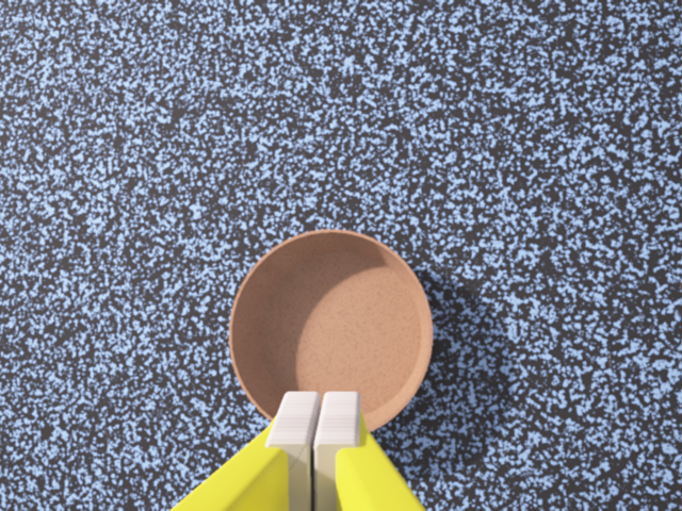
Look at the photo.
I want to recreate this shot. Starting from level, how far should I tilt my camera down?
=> 75°.
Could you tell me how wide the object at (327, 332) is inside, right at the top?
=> 9.7 cm.
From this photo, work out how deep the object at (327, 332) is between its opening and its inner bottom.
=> 2.3 cm.
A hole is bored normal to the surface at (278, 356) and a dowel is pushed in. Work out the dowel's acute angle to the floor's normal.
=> 0°.
